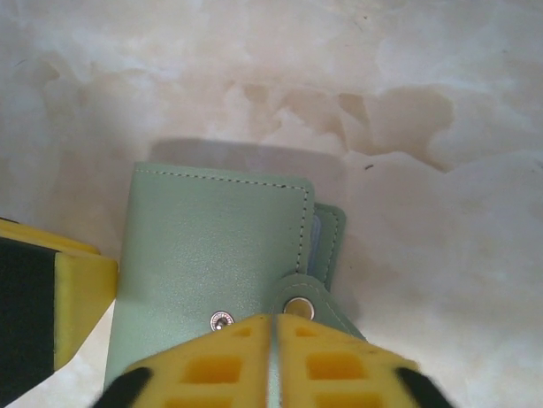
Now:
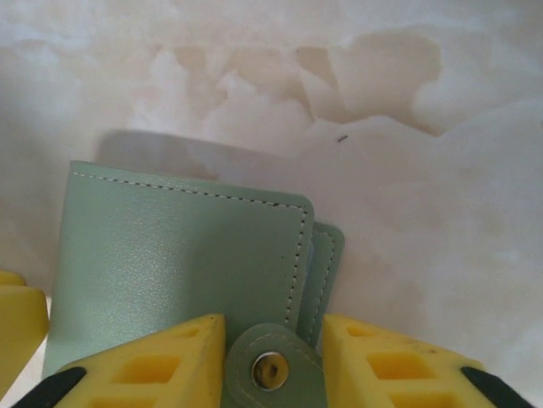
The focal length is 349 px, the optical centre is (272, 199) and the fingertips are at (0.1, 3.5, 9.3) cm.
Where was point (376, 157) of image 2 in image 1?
[394, 184]
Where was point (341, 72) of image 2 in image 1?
[373, 115]
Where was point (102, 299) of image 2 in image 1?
[161, 268]
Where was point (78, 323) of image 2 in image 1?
[142, 288]
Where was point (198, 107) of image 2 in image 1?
[257, 131]
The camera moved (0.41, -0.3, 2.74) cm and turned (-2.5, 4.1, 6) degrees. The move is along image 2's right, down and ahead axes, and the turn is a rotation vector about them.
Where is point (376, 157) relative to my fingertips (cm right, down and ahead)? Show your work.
Match in image 1: (394, 184)
Lens distortion: small, but there's too little parallax to triangulate reliably
Depth by eye ≈ 9.9 cm
Right of the camera = (x - centre x) * depth / focal length = (376 - 272) * 9.9 / 349 = 3.0 cm
Down from the camera = (y - centre y) * depth / focal length = (157 - 199) * 9.9 / 349 = -1.2 cm
Offset = (right, down, depth) - fingertips = (3.0, -1.2, 9.9) - (0.1, 3.5, 9.3) = (2.9, -4.7, 0.6) cm
Between the fingers? no
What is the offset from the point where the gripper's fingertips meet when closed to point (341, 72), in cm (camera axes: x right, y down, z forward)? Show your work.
Match in image 1: (373, 115)
Lens distortion: small
With the camera's turn undone = (373, 115) rotated by (2.5, -4.1, -6) degrees = (338, 92)
Shift in y = 92 - 72 = 20 px
Pixels from centre = 92 - 199 = -107 px
Depth = (focal length * move down - pixels from centre * move ahead) / shift = (349 * (-0.3) - (-107) * 2.74) / 20 = (-104.7 - (-293.18)) / 20 = 188.48 / 20 = 9.4 cm
Right of the camera = (x - centre x) * depth / focal length = (341 - 272) * 9.4 / 349 = 1.9 cm
Down from the camera = (y - centre y) * depth / focal length = (72 - 199) * 9.4 / 349 = -3.4 cm
Offset = (right, down, depth) - fingertips = (1.9, -3.4, 9.4) - (0.1, 3.5, 9.3) = (1.8, -6.9, 0.1) cm
Between the fingers? no
